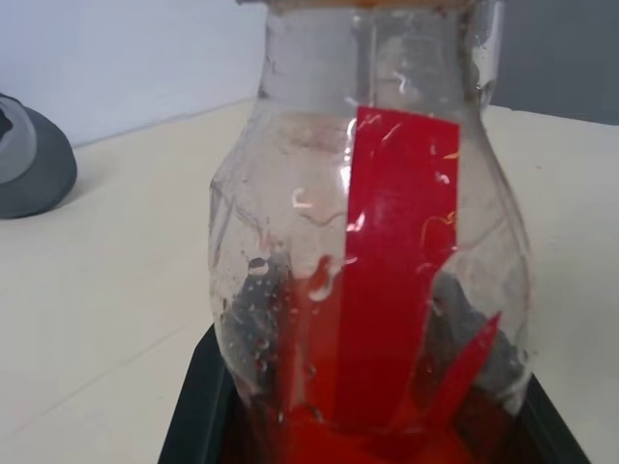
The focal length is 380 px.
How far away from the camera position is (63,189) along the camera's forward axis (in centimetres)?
36.1

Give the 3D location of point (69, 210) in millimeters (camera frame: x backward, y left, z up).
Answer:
(-366, 233, 22)

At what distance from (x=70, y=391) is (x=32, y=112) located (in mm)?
269

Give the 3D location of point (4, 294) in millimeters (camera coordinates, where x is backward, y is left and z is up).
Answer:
(-273, 221, -44)

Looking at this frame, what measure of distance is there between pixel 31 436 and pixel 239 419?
0.195m

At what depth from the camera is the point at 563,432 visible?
2.45 inches

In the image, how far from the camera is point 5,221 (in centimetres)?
35.2

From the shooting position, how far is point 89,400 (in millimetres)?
202

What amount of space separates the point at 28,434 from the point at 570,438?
0.765 ft

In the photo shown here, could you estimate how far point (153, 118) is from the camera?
23.23 inches

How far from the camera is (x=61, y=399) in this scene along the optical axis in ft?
0.665

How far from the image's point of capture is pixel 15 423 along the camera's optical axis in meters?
0.193

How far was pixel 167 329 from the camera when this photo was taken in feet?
0.787

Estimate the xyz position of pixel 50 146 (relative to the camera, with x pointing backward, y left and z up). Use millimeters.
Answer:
(-341, 234, 79)

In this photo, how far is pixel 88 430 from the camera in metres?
0.189

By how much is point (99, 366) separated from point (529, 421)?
0.228 m

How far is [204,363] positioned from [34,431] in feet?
0.622
